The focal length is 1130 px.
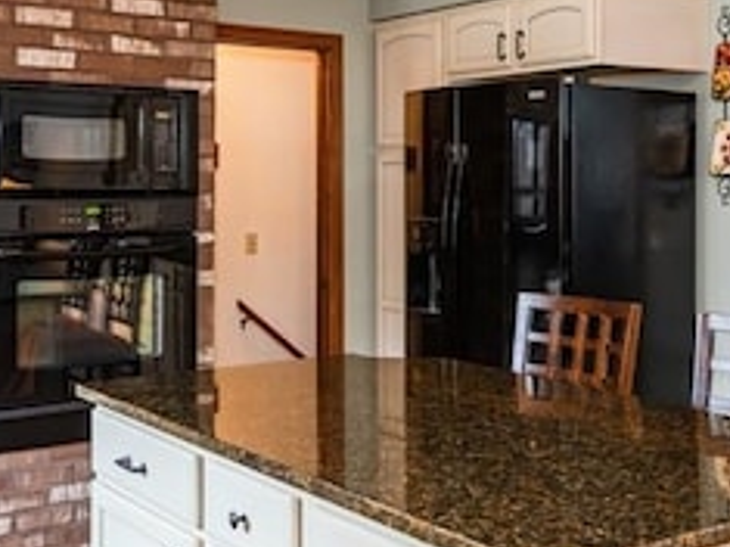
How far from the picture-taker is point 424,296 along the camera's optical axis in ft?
15.2

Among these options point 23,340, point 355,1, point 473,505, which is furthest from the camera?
point 355,1

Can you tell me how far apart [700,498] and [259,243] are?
409cm

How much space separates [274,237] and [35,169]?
202 cm

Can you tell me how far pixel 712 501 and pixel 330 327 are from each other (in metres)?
3.55

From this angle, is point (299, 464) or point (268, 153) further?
point (268, 153)

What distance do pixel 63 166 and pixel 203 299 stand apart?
0.69 meters

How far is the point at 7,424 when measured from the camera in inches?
147

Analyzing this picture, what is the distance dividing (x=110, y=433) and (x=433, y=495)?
1194mm

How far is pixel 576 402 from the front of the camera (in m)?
2.45

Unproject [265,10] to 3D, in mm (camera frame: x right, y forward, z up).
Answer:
(-425, 4838, 1138)

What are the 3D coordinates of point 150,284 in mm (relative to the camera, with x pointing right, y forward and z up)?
(-741, 3983, -33)

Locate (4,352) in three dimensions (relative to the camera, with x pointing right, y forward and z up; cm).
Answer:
(-115, 371, -25)

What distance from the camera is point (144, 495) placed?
2516 mm

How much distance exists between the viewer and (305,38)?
497 centimetres

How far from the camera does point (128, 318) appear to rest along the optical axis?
13.0ft

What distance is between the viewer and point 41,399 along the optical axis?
380 centimetres

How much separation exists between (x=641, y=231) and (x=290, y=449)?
2479 millimetres

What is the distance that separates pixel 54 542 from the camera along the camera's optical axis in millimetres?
3865

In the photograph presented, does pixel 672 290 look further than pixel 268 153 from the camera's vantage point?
No

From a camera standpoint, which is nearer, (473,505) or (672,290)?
(473,505)

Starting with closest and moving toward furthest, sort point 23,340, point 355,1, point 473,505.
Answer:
point 473,505 → point 23,340 → point 355,1

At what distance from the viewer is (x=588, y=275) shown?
13.2ft
